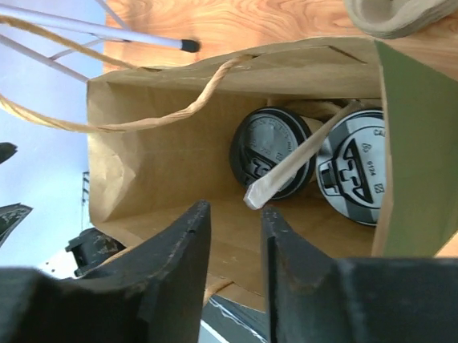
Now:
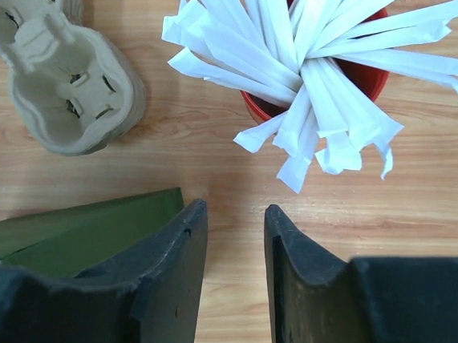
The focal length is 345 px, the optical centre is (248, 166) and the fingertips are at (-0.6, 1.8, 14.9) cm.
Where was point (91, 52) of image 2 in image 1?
out of view
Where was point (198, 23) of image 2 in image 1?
out of view
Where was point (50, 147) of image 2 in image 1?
[360, 24]
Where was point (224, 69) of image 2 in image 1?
out of view
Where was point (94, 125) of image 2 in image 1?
[412, 1]
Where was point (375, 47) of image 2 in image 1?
out of view
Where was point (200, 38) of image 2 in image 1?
out of view
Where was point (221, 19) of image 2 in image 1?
out of view
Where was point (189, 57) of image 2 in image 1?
out of view
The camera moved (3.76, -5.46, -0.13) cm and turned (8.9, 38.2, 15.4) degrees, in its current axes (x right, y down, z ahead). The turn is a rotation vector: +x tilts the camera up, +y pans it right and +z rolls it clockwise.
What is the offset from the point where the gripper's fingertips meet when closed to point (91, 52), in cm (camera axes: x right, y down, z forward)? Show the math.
Match in image 1: out of view, so can't triangulate
Estimated depth ~ 32.6 cm
Right of the camera ~ -15.0 cm
Down from the camera ~ -10.9 cm
Offset = (right, down, depth) - fingertips = (-15.0, -10.9, 32.6) - (-0.6, 1.8, 14.9) = (-14.4, -12.7, 17.7) cm
Would the fingertips close on that exact spot? no
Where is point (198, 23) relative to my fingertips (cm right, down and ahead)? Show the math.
Match in image 1: out of view, so can't triangulate
Estimated depth ~ 16.5 cm
Right of the camera = (x - centre x) * depth / focal length = (198 - 248) * 16.5 / 345 = -2.4 cm
Down from the camera = (y - centre y) * depth / focal length = (23 - 166) * 16.5 / 345 = -6.8 cm
Offset = (right, down, depth) - fingertips = (-2.4, -6.8, 16.5) - (-0.6, 1.8, 14.9) = (-1.8, -8.6, 1.6) cm
Would the fingertips close on that exact spot? no
